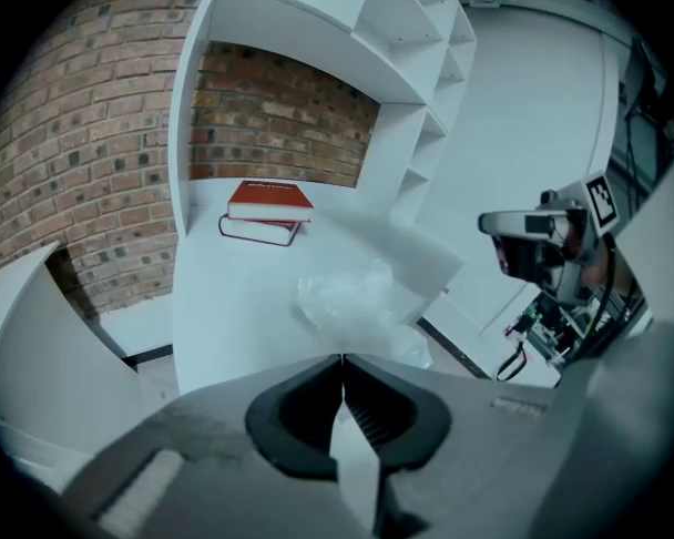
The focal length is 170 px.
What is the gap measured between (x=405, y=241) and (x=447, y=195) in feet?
2.085

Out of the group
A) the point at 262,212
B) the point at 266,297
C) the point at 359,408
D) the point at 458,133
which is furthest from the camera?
the point at 458,133

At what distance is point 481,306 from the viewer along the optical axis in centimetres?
88.3

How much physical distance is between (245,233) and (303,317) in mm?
220

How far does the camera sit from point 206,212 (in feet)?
1.276

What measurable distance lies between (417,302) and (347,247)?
0.673ft

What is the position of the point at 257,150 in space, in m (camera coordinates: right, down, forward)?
(-0.281, -0.424, 0.487)

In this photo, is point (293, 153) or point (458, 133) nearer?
point (293, 153)

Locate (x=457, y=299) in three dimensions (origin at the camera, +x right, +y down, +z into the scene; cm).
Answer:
(83.5, 21.1, 100.4)

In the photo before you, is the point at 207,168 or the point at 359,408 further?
the point at 207,168

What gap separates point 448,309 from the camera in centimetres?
107.0

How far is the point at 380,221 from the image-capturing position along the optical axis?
2.272 feet

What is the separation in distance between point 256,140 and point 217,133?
0.133 meters

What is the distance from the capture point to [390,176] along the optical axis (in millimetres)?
620

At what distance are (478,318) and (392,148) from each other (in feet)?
3.814

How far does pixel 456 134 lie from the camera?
0.710 metres

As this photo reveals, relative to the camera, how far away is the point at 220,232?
31.2cm

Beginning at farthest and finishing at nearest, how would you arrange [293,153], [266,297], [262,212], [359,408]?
[293,153]
[262,212]
[266,297]
[359,408]

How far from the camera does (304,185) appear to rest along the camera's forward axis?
62.0 cm

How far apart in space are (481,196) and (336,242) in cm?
95.2

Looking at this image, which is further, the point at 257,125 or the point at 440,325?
the point at 440,325

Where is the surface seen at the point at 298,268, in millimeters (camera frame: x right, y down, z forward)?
(-70, -1, 300)

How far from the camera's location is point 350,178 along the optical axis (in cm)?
80.7
